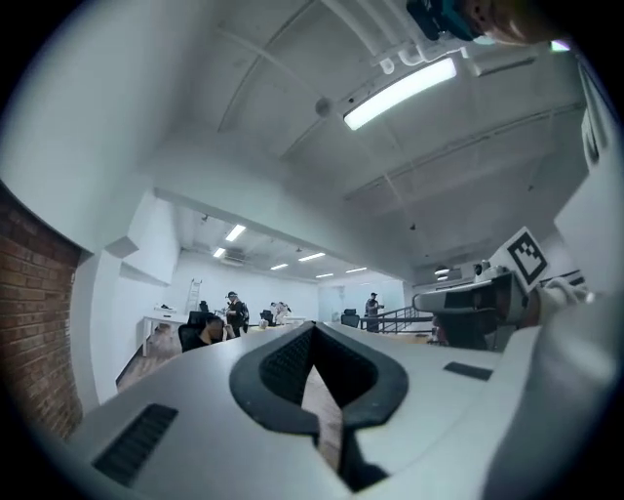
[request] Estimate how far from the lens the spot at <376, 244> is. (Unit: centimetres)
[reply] 379.9 centimetres
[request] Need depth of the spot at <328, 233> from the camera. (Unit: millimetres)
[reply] 2446 millimetres
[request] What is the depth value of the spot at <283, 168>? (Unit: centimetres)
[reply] 201.3 centimetres
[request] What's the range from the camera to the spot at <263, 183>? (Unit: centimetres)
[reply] 173.8 centimetres
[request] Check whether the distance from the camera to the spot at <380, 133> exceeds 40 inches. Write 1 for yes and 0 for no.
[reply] 1
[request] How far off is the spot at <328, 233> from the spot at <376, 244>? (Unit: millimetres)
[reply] 2016 millimetres
